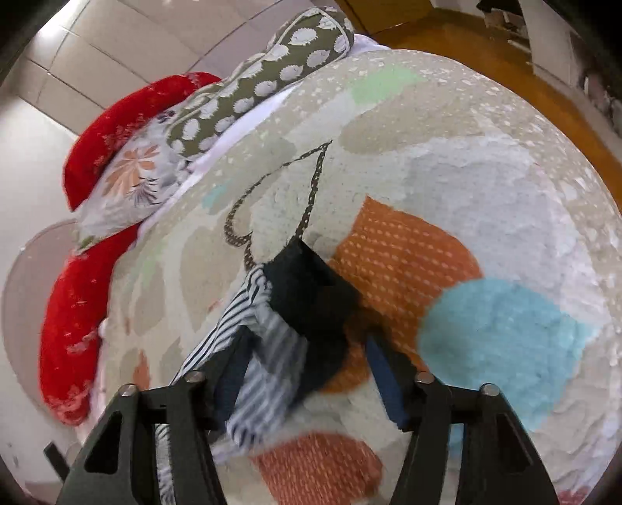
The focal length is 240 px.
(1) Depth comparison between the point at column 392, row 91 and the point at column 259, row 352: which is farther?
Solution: point at column 392, row 91
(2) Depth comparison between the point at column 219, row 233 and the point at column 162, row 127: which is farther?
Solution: point at column 162, row 127
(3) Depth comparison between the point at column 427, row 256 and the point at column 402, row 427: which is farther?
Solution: point at column 427, row 256
